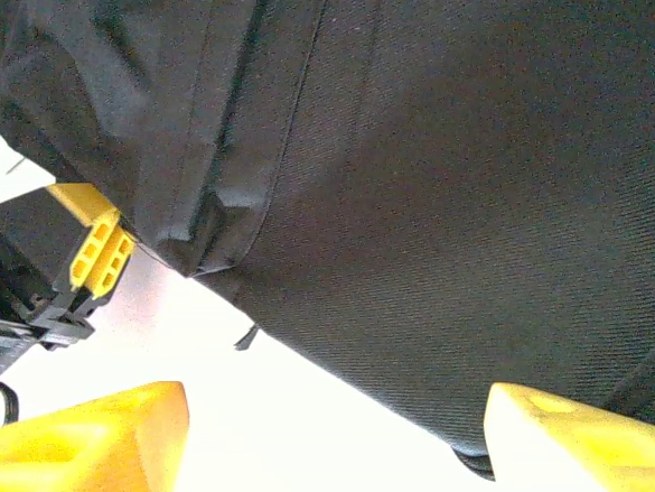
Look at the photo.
Input: How far does the spot at pixel (46, 297) lie from the point of view of this shot (m)? Leave out the unit.
Output: 0.227
Input: Camera-to-spot at pixel (248, 141) range (m)? Leave out the unit.
Output: 0.202
Input: Depth estimate for the spot at pixel (212, 194), please. I need it in m. Leave out the unit.
Output: 0.219
